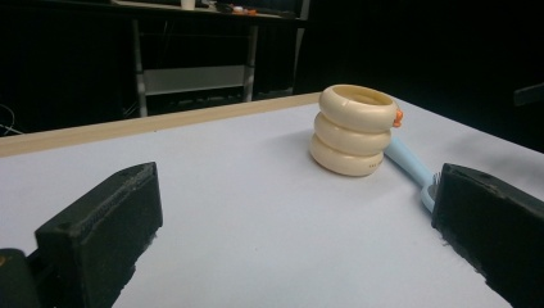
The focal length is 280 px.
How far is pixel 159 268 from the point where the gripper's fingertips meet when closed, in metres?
0.165

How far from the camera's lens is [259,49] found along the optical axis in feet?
7.474

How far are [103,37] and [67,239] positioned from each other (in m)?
1.374

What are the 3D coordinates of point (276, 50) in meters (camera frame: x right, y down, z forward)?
(0.038, -0.885, 2.379)

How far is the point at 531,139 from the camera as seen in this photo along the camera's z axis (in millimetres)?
1083

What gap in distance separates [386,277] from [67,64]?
139.0 cm

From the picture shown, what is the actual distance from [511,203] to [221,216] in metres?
0.244

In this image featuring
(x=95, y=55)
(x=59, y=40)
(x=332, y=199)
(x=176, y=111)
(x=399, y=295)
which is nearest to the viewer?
(x=399, y=295)

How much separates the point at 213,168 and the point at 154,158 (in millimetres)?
75

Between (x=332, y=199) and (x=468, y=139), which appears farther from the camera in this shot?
(x=468, y=139)

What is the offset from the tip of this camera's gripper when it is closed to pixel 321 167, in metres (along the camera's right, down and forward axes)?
(0.059, 0.011, 0.272)

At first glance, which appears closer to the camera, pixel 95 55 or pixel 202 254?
pixel 202 254

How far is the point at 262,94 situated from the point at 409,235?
91.72 inches

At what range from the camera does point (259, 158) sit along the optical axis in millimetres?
383

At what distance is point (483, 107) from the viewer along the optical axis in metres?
1.185

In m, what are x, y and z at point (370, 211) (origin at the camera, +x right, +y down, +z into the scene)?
(0.112, 0.065, 0.318)

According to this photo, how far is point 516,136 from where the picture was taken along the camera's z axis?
1.117m

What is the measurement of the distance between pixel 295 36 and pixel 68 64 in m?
1.755

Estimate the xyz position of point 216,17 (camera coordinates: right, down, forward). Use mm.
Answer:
(-228, -560, 1134)

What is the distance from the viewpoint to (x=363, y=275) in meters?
0.241

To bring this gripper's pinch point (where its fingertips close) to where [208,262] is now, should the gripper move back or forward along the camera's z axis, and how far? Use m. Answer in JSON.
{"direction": "forward", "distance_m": 0.116}

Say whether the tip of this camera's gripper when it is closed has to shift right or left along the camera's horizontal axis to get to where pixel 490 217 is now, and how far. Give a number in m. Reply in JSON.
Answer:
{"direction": "right", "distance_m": 0.045}

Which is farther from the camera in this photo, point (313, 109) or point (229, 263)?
point (313, 109)

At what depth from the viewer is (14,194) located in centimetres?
26.1

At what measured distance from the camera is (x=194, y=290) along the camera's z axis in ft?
0.679

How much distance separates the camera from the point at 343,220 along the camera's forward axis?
298 mm

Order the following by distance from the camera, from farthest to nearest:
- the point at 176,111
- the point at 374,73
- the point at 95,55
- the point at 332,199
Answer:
the point at 176,111 → the point at 374,73 → the point at 95,55 → the point at 332,199
